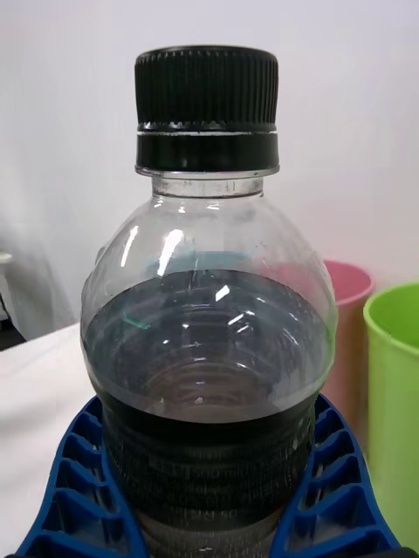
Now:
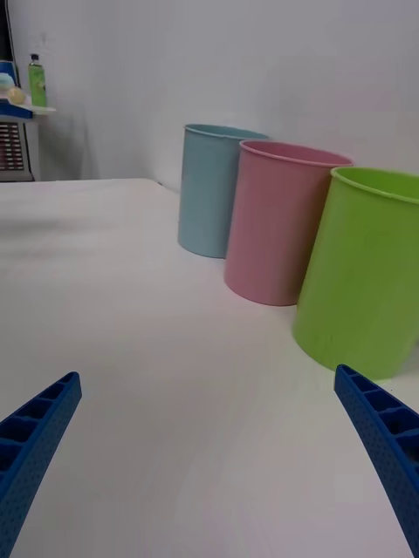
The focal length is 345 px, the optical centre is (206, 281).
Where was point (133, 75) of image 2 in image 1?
[80, 207]
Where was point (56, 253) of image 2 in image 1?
[15, 481]
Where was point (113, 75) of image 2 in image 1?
[60, 210]
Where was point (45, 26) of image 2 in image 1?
out of view
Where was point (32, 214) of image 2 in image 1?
out of view
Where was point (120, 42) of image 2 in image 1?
[59, 179]
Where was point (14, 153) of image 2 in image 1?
out of view
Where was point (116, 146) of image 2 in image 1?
[80, 277]
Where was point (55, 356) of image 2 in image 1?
out of view
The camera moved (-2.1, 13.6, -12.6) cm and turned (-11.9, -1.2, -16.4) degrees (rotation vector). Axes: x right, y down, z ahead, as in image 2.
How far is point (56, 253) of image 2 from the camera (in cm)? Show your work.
Same point in image 1: (15, 481)
Lens distortion: too large to triangulate
Estimated depth ≈ 60.4 cm
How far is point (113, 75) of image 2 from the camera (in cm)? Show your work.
Same point in image 1: (60, 210)
Lens distortion: too large to triangulate
Estimated depth ≈ 123.9 cm
